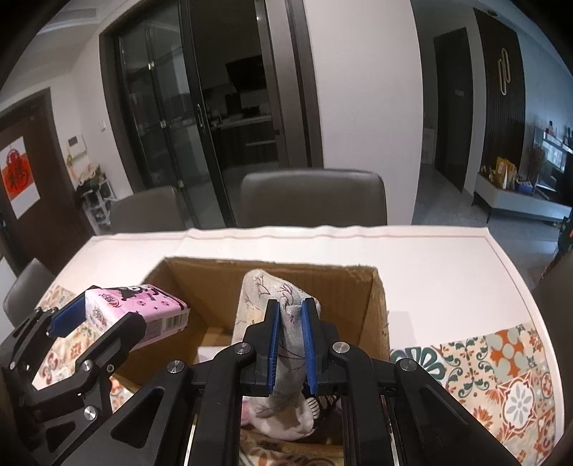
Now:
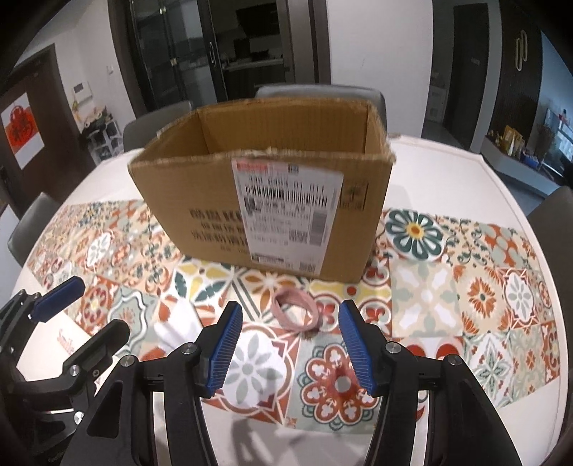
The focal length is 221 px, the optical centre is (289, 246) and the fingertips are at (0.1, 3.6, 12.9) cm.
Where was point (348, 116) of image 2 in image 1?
[348, 285]
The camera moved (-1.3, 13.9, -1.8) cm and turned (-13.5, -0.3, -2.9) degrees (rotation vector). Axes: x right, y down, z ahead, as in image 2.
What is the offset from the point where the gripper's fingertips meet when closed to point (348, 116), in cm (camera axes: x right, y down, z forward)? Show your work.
Match in image 1: (348, 285)
Lens distortion: too large to triangulate
Depth by eye ≈ 21.2 cm
Right of the camera ≈ 6.6 cm
Down from the camera ≈ -14.7 cm
From the fingertips = (right, down, depth) - fingertips = (6.6, -14.7, 21.2) - (0.1, 3.6, 12.9) = (6.5, -18.3, 8.3) cm
Would the fingertips close on that exact spot? no
